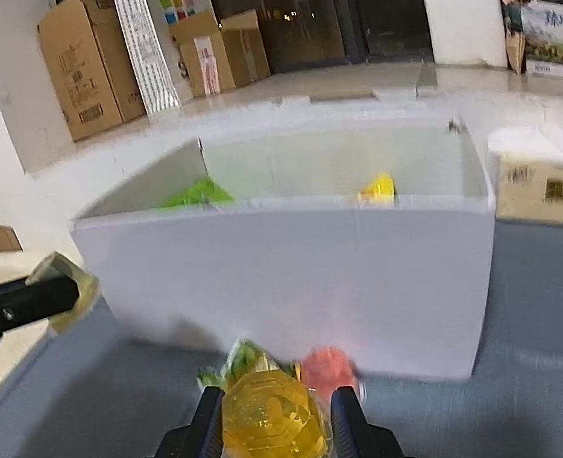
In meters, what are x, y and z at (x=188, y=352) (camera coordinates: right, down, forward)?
(-0.073, 0.095, 0.273)

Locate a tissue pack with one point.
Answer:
(551, 187)

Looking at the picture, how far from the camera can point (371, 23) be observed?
0.88 meters

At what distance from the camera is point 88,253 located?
0.821 feet

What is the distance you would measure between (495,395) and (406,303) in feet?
0.29

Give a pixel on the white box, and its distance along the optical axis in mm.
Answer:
[295, 278], 199 mm

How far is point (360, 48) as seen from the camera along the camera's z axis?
90.8cm

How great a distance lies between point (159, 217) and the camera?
0.21 metres

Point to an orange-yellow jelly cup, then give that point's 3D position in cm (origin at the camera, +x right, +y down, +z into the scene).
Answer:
[273, 432], at (-0.2, 5.6, 9.2)

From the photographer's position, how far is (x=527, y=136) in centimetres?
31.4

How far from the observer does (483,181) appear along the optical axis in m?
0.17

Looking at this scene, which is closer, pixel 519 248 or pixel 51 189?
pixel 519 248

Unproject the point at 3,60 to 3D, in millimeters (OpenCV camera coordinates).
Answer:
(-707, -491, 698)

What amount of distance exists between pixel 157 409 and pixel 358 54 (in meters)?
0.96

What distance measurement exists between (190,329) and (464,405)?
0.639 feet

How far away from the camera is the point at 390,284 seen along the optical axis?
0.18 metres

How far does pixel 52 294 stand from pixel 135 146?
522 millimetres

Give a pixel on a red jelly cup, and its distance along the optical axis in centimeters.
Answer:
(328, 365), 20.6 centimeters

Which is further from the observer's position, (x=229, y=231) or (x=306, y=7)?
(x=306, y=7)

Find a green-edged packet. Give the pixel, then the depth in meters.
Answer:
[243, 359], 0.223 meters

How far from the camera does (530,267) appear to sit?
0.28 m

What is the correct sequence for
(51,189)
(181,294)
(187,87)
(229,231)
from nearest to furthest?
(229,231), (181,294), (51,189), (187,87)

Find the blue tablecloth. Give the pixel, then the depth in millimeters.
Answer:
(554, 399), 165 millimeters
